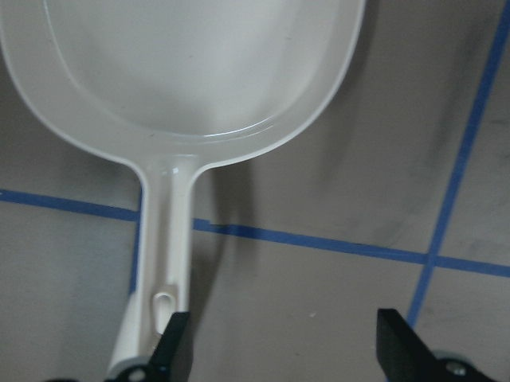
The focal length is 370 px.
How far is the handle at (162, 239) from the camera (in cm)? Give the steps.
True size ~ 12.5 cm
Endpoints: (146, 355), (174, 156)
Apparent size = sqrt((174 - 146)**2 + (355 - 156)**2) = 201 px
Depth = focal length * true size / apparent size = 370 * 12.5 / 201 = 23.0 cm
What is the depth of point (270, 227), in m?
0.303
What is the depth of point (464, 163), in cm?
29.2
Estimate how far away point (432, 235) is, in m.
0.306
